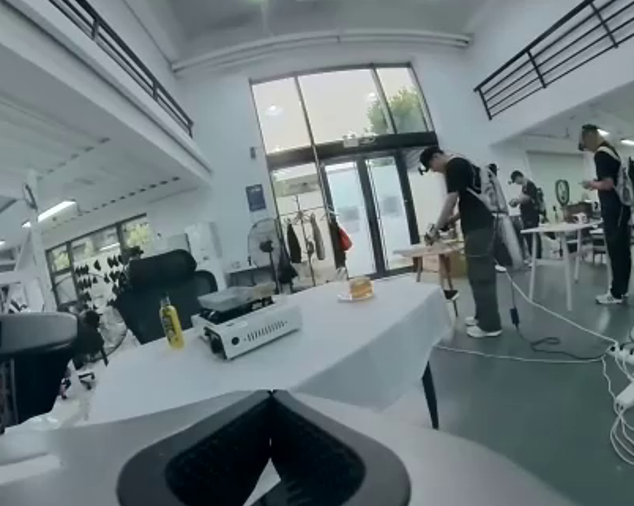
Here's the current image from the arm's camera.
Is point (407, 93) nearer to the point the photo was taken from than point (179, 133)? (Y/N)
N
What distance is there between point (352, 189) and point (179, 133) (feet)?
As the crow flies, point (352, 189) to point (179, 133) is 10.2 ft.
Find the depth of point (322, 73). Measure in feet.
The z-distance from the camera to point (322, 73) is 14.9 ft.
So which is further, point (152, 178) or point (352, 189)?
In terms of distance to the camera, between point (152, 178) and point (352, 189) the larger belongs to point (352, 189).
please estimate depth for point (283, 89)
Measure in feet.
The camera's distance to point (283, 89) comes out to 14.5 ft.
